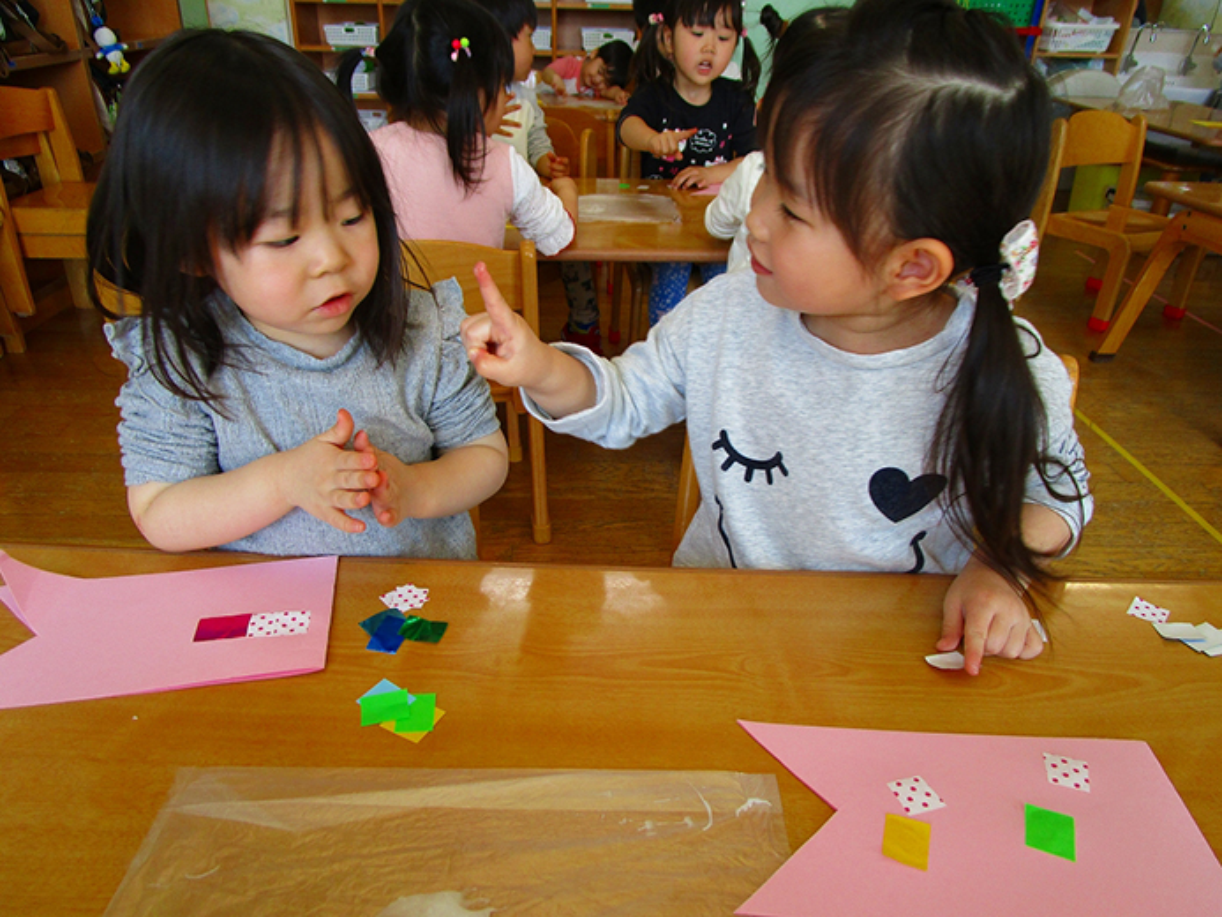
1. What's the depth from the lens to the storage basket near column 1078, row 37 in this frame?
290.1 centimeters.
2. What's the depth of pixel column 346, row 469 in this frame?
54.7 centimeters.
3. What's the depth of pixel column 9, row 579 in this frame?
53.7 centimeters.
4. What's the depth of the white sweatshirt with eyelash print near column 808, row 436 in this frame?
65.2 centimeters.
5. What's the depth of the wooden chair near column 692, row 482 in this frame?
77.3 centimeters.
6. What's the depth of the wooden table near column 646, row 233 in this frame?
129.3 centimeters.
